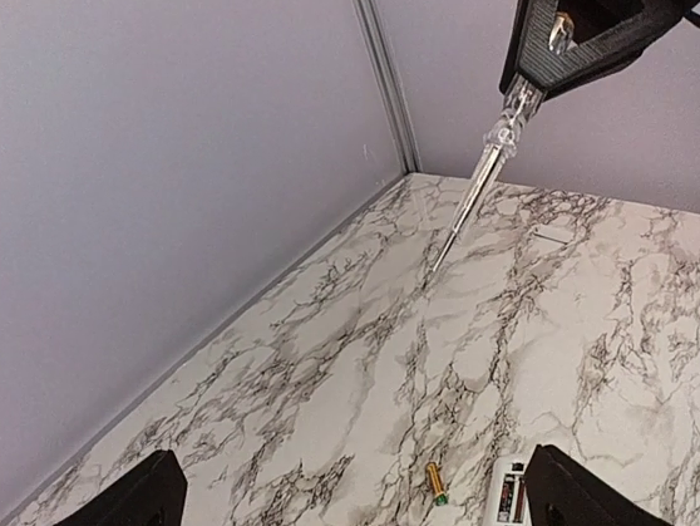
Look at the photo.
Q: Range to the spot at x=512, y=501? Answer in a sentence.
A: The spot at x=512, y=501 sits about 29.5cm away.
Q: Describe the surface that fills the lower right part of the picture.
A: It is a white marble-patterned surface with grey and brownish veins.
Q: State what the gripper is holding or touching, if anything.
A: a clear, thin, pointed tool
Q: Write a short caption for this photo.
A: Robot workspace with a marble-patterned surface
